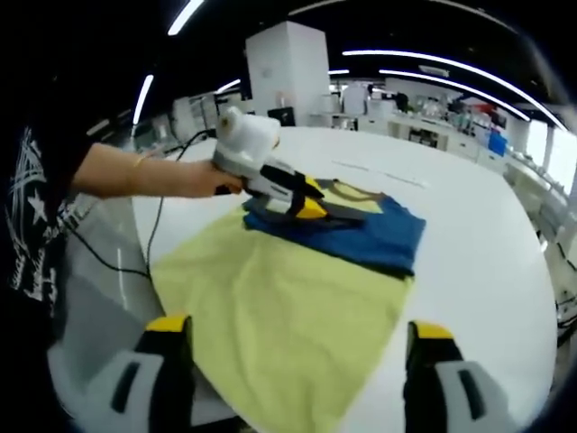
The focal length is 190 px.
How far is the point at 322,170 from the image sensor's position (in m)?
0.518

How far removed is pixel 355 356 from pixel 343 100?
8.915 feet

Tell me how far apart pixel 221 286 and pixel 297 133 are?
1.051 m

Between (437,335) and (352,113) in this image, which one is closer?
(437,335)

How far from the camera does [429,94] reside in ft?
11.018

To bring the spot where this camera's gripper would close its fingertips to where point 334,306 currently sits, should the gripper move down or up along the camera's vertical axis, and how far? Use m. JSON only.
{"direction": "down", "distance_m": 0.031}

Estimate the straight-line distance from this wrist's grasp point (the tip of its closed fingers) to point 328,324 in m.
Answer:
0.080

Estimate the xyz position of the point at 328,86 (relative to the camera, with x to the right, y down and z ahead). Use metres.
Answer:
(0.576, -2.626, 2.653)

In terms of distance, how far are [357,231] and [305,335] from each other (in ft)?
0.601

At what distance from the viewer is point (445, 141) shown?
1574mm

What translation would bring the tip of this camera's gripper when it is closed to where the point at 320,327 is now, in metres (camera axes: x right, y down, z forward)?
(0.015, 0.048, 0.060)

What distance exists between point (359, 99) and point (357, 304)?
257.7cm

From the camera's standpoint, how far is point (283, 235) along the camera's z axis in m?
0.308

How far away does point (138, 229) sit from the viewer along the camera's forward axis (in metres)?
0.402

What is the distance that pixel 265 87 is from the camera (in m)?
2.468

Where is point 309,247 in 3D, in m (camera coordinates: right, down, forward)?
(0.020, 0.024, 0.286)

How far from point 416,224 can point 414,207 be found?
0.069 meters

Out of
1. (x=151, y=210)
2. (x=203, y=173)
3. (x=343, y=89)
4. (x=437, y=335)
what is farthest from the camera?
(x=343, y=89)

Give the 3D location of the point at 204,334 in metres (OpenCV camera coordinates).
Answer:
(-0.112, 0.124, 0.187)

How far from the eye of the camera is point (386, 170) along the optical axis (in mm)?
497

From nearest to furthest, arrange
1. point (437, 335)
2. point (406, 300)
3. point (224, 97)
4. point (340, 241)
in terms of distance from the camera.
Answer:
1. point (437, 335)
2. point (406, 300)
3. point (340, 241)
4. point (224, 97)

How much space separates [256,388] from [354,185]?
435 millimetres

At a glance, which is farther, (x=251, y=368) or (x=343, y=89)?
(x=343, y=89)

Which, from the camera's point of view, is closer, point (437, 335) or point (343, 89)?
point (437, 335)

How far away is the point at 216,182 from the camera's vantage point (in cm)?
23.4

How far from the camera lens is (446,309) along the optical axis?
6.63 inches

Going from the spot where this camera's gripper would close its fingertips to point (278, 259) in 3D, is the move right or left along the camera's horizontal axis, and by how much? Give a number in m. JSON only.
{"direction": "left", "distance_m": 0.038}
